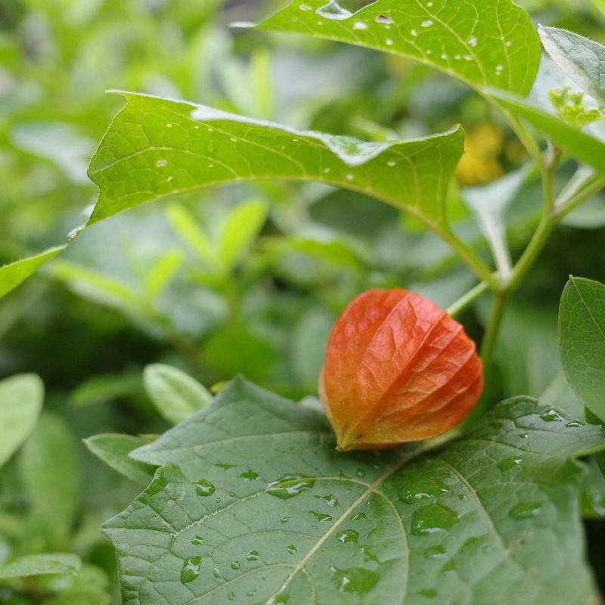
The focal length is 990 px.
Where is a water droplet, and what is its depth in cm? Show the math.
Location: (422, 490)
Endpoints: (398, 494), (446, 485)
Size in the image = √((446 − 398)² + (494 − 485)²) = 49 px
True size ≈ 1.3 cm
Depth = focal length × true size ÷ size in the image = 990 × 1.3 ÷ 49 = 26.3 cm
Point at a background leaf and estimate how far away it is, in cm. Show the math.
Location: (174, 392)
Endpoints: (144, 371), (200, 409)
Size in the image = √((200 − 144)² + (409 − 371)²) = 68 px
True size ≈ 2.2 cm
Depth = focal length × true size ÷ size in the image = 990 × 2.2 ÷ 68 = 32.0 cm
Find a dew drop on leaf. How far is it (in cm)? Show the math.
Location: (432, 519)
Endpoints: (411, 524), (457, 514)
Size in the image = √((457 − 411)² + (524 − 514)²) = 47 px
True size ≈ 1.2 cm
Depth = focal length × true size ÷ size in the image = 990 × 1.2 ÷ 47 = 25.3 cm
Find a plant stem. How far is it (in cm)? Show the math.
Location: (468, 257)
Endpoints: (440, 225), (497, 287)
Size in the image = √((497 − 440)² + (287 − 225)²) = 84 px
True size ≈ 2.7 cm
Depth = focal length × true size ÷ size in the image = 990 × 2.7 ÷ 84 = 31.8 cm
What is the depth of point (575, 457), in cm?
25.1
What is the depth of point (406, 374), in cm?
28.3
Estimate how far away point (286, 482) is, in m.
0.28
